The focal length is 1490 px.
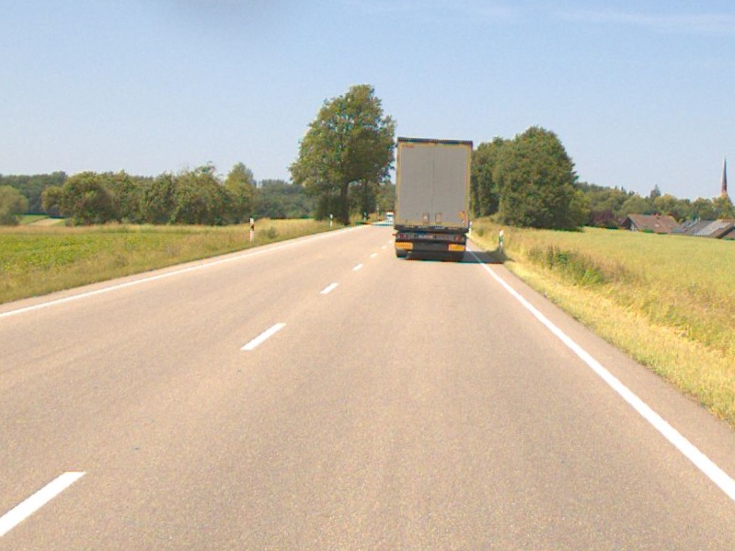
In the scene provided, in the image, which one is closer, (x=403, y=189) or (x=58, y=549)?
(x=58, y=549)

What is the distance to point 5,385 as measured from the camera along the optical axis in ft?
43.1

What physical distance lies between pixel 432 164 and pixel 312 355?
111ft

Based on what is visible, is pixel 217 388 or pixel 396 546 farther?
pixel 217 388

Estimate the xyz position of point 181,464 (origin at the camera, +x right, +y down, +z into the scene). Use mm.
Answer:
(-1125, 1097, 9226)

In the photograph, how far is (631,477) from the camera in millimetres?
8738

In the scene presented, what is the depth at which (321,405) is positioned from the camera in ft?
39.8

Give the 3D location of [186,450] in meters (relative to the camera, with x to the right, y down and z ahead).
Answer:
(-1.17, 1.08, 9.81)

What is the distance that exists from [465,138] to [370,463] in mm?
40662

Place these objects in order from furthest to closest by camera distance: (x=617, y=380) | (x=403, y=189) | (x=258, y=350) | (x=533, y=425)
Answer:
1. (x=403, y=189)
2. (x=258, y=350)
3. (x=617, y=380)
4. (x=533, y=425)

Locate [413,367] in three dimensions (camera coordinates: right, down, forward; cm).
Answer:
(47, 89, 1521)

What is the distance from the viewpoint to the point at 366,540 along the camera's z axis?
23.3 ft

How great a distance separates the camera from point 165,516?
7.60 meters

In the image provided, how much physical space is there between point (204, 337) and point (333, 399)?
6.09 metres

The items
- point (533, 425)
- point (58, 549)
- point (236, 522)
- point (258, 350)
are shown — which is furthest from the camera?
point (258, 350)

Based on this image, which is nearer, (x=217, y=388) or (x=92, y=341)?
(x=217, y=388)

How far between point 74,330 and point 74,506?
11.3 m

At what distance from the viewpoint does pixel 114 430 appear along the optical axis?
10.7 meters

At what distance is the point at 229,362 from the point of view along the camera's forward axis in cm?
1532

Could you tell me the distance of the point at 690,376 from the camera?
14.2 meters

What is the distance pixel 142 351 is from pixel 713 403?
682cm

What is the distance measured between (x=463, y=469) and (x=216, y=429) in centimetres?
229

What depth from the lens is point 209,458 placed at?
9568 mm
